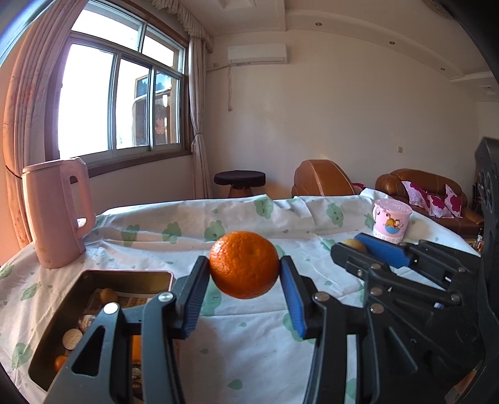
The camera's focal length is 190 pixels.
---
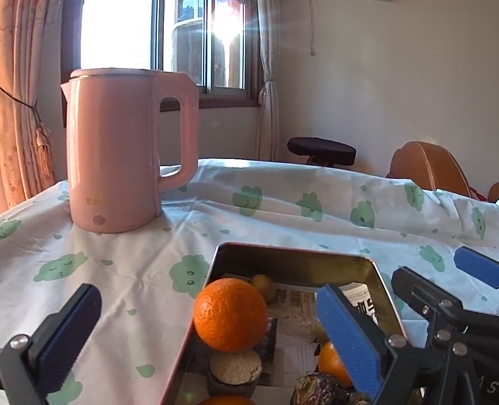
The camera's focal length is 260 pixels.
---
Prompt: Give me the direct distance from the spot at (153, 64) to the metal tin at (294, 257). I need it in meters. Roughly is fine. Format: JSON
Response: {"answer_m": 1.4}

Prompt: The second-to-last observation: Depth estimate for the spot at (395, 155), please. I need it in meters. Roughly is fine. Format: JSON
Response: {"answer_m": 2.0}

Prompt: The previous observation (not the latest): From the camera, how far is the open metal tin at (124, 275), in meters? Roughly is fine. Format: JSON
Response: {"answer_m": 0.2}

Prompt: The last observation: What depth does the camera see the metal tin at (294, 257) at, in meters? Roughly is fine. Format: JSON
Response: {"answer_m": 0.2}

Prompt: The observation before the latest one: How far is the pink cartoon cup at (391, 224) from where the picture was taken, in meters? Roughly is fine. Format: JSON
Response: {"answer_m": 0.3}

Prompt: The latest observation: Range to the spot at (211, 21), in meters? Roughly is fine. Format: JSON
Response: {"answer_m": 1.5}

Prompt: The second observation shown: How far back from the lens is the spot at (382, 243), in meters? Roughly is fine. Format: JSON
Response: {"answer_m": 0.3}

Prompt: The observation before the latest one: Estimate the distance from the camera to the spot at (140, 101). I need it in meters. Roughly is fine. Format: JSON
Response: {"answer_m": 1.4}

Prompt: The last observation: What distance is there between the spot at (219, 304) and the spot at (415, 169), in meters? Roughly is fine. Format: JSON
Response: {"answer_m": 1.7}

